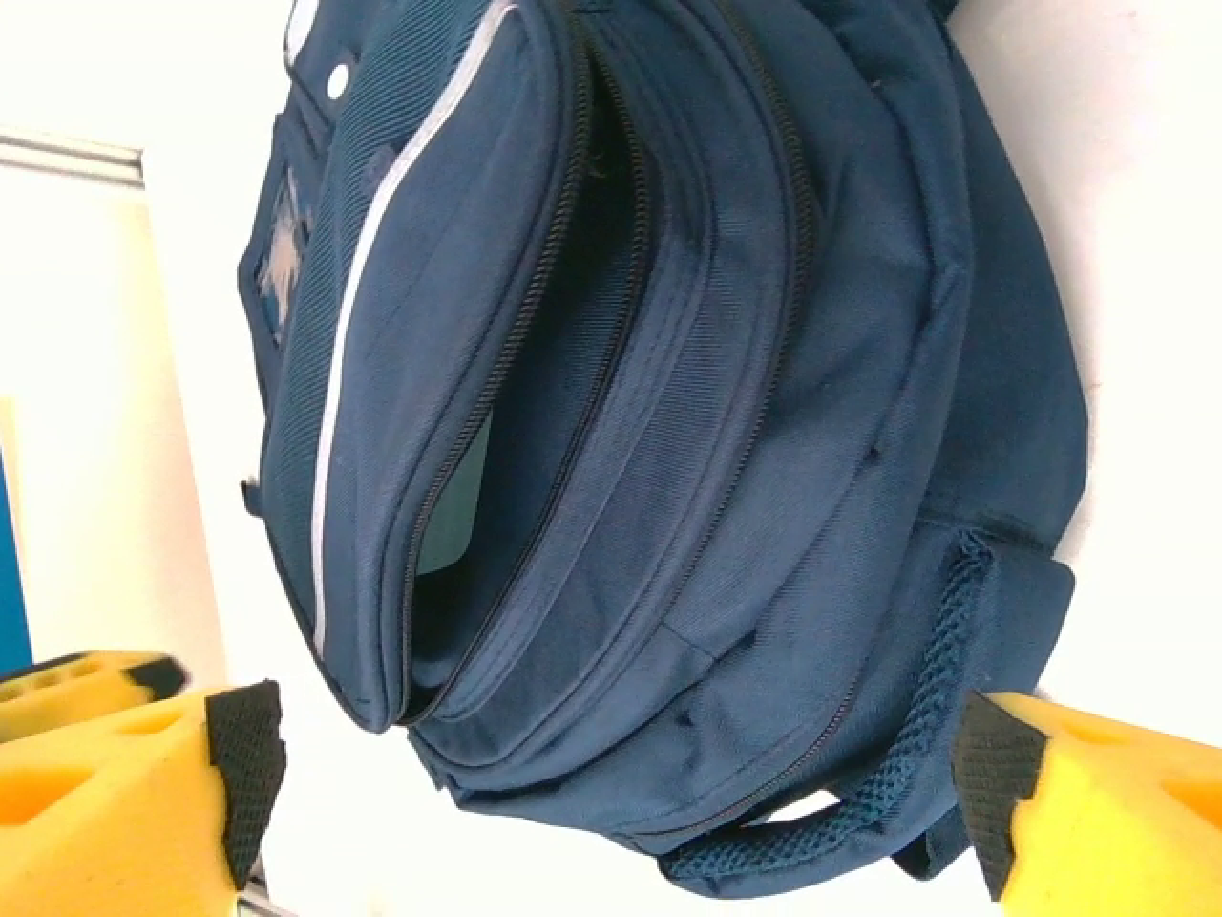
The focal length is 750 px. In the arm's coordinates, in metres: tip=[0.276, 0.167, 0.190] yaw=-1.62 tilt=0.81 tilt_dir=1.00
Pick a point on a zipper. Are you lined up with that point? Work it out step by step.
Zipper: at (638, 249)
Spot straight below the gripper: (958, 560)
Error right in the image ~ -0.044 m
Error up in the image ~ 0.071 m
Image right, in the arm's axes = (cos(yaw), sin(yaw)) = (cos(-1.62), sin(-1.62)) = (-0.049, -0.999)
Image up, in the arm's axes = (-sin(yaw), cos(yaw)) = (0.999, -0.049)
Move = error right * image right + error up * image up = -0.044 * (-0.049, -0.999) + 0.071 * (0.999, -0.049) = (0.073, 0.040) m
Target = tip + move = (0.276, 0.167) + (0.073, 0.040) = (0.349, 0.207) m
Distance to move = sqrt(0.073**2 + 0.040**2) = 0.083 m
Lined up (within 0.02 m)? 0.083 >= 0.02, so no
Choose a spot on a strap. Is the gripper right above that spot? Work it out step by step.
Strap: at (753, 860)
Spot straight below the gripper: (958, 560)
Error right in the image ~ -0.048 m
Error up in the image ~ -0.096 m
Image right, in the arm's axes = (cos(yaw), sin(yaw)) = (cos(-1.62), sin(-1.62)) = (-0.049, -0.999)
Image up, in the arm's axes = (-sin(yaw), cos(yaw)) = (0.999, -0.049)
Move = error right * image right + error up * image up = -0.048 * (-0.049, -0.999) + (-0.096) * (0.999, -0.049) = (-0.094, 0.053) m
Target = tip + move = (0.276, 0.167) + (-0.094, 0.053) = (0.182, 0.220) m
Distance to move = sqrt((-0.094)**2 + 0.053**2) = 0.108 m
Lined up (within 0.02 m)? 0.108 >= 0.02, so no
